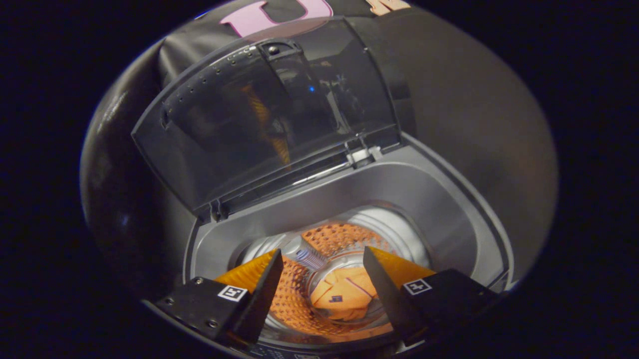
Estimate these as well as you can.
| camera range to the spot at pixel (x=360, y=113) | 17.0 cm |
| measured distance the spot at pixel (x=251, y=108) to the spot at pixel (x=360, y=113) | 12.3 cm |
| the spot at pixel (x=292, y=107) distance to camera | 15.6 cm |
| d(the spot at pixel (x=359, y=80), the spot at pixel (x=250, y=80)) | 11.9 cm |
| distance between the spot at pixel (x=292, y=107) and the spot at pixel (x=367, y=203) | 16.6 cm |
